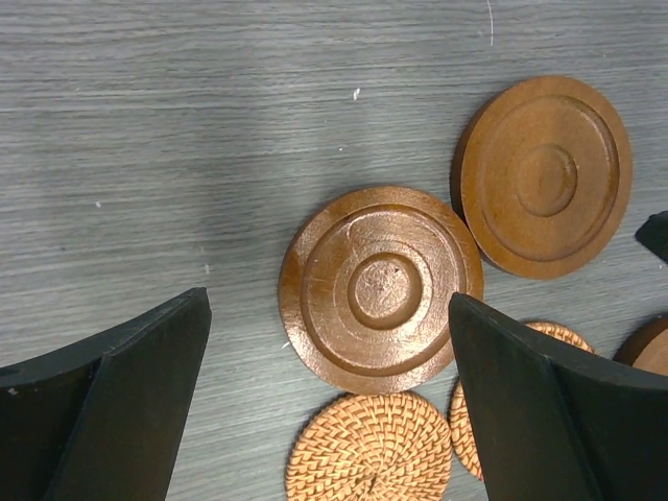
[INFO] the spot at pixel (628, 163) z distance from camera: 23.0 cm
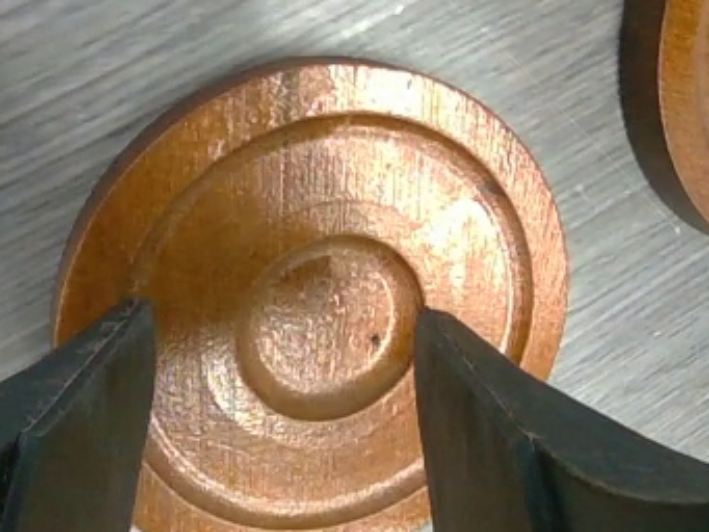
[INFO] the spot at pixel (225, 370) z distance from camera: 16.1 cm
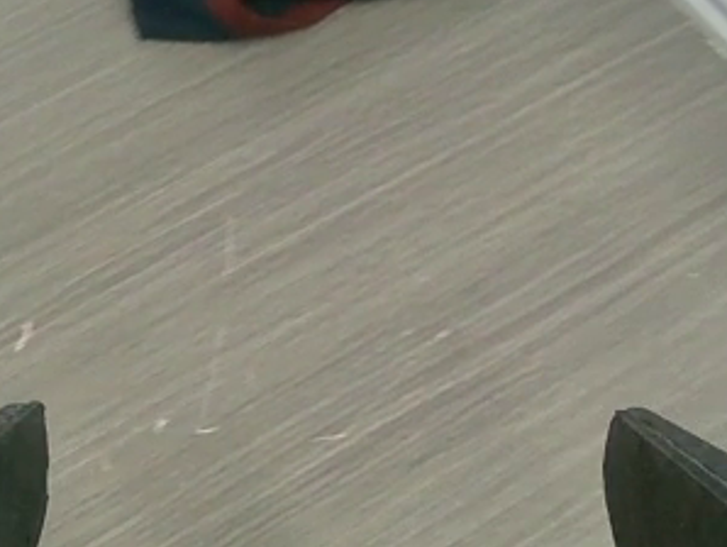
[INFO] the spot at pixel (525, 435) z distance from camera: 35.8 cm
